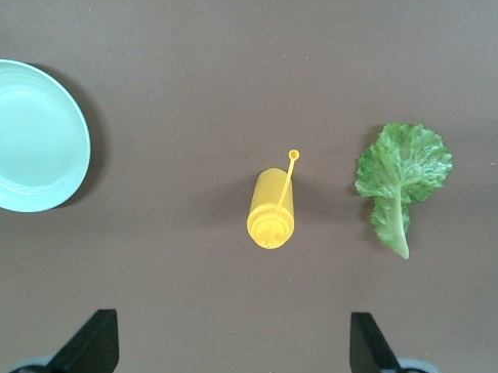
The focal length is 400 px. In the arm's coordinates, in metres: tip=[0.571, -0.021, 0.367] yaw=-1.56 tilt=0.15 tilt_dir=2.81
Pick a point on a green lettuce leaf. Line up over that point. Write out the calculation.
Green lettuce leaf: pixel (408, 164)
Going straight down, the gripper lands at: (266, 150)
Error right in the picture: about 0.180 m
Error up in the picture: about -0.015 m
Picture right, in the arm's axes = (cos(yaw), sin(yaw)) = (cos(-1.56), sin(-1.56)) = (0.011, -1.000)
Picture up, in the arm's axes = (-sin(yaw), cos(yaw)) = (1.000, 0.011)
Move = error right * picture right + error up * picture up = 0.180 * (0.011, -1.000) + (-0.015) * (1.000, 0.011) = (-0.013, -0.180) m
Target = tip + move = (0.571, -0.021) + (-0.013, -0.180) = (0.558, -0.201) m
Length of the move = sqrt((-0.013)^2 + (-0.180)^2) = 0.180 m
Lined up to begin with (within 0.02 m)? 0.180 >= 0.02, so no
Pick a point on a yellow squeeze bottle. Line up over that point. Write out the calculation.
Yellow squeeze bottle: pixel (272, 223)
Going straight down, the gripper lands at: (266, 150)
Error right in the picture: about 0.010 m
Error up in the picture: about -0.044 m
Picture right, in the arm's axes = (cos(yaw), sin(yaw)) = (cos(-1.56), sin(-1.56)) = (0.011, -1.000)
Picture up, in the arm's axes = (-sin(yaw), cos(yaw)) = (1.000, 0.011)
Move = error right * picture right + error up * picture up = 0.010 * (0.011, -1.000) + (-0.044) * (1.000, 0.011) = (-0.044, -0.010) m
Target = tip + move = (0.571, -0.021) + (-0.044, -0.010) = (0.527, -0.031) m
Length of the move = sqrt((-0.044)^2 + (-0.010)^2) = 0.045 m
Lined up to begin with (within 0.02 m)? 0.045 >= 0.02, so no
